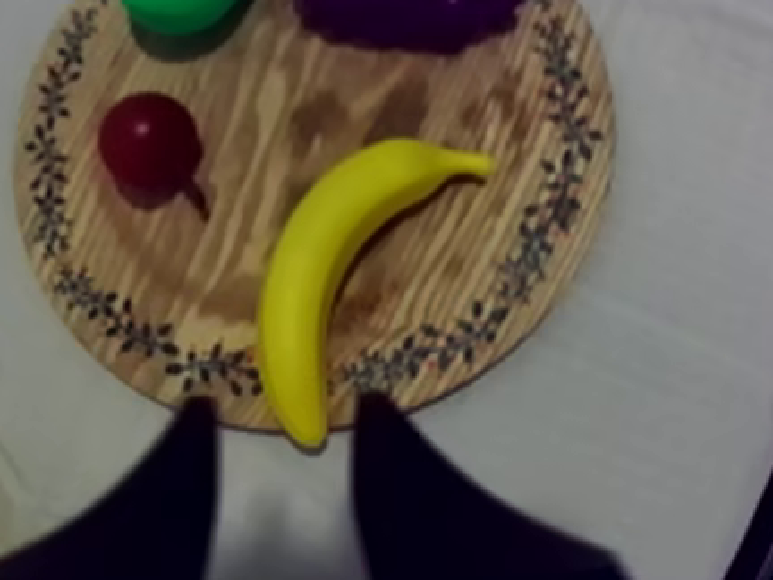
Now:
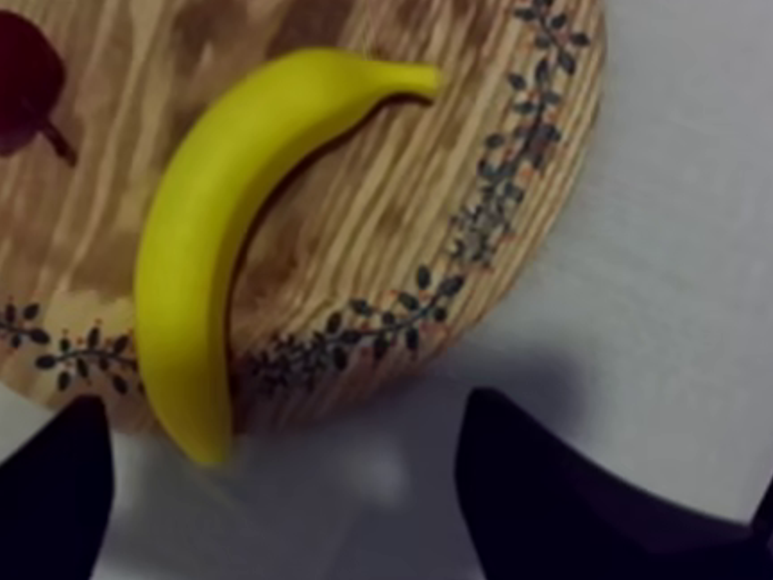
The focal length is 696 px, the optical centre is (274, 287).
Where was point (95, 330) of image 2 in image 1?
[218, 345]
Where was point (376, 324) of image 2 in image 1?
[441, 344]
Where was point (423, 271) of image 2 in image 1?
[477, 304]
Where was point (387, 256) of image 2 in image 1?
[450, 294]
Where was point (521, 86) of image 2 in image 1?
[551, 170]
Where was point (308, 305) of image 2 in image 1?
[389, 329]
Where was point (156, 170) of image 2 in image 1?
[274, 228]
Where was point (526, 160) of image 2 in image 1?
[555, 223]
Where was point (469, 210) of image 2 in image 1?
[512, 260]
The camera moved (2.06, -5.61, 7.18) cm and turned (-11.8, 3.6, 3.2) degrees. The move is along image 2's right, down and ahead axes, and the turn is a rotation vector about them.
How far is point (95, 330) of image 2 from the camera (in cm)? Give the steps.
In image 1: (218, 345)
Lens distortion: small
With the camera's turn undone = (218, 345) rotated by (11.8, -3.6, -3.2) degrees = (173, 205)
Disparity in y = 205 − 330 = -125 px
Pixels from centre = 205 − 287 = -82 px
Depth = (focal length × move down − pixels from centre × move ahead) / disparity = (696 × (-5.61) − (-82) × 7.18) / (-125) = (-3904.56 − (-588.76)) / (-125) = -3315.8 / (-125) = 26.5 cm
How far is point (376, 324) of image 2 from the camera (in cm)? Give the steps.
In image 1: (441, 344)
Lens distortion: small
With the camera's turn undone = (441, 344) rotated by (11.8, -3.6, -3.2) degrees = (395, 192)
Disparity in y = 192 − 324 = -132 px
Pixels from centre = 192 − 287 = -95 px
Depth = (focal length × move down − pixels from centre × move ahead) / disparity = (696 × (-5.61) − (-95) × 7.18) / (-132) = (-3904.56 − (-682.1)) / (-132) = -3222.46 / (-132) = 24.4 cm
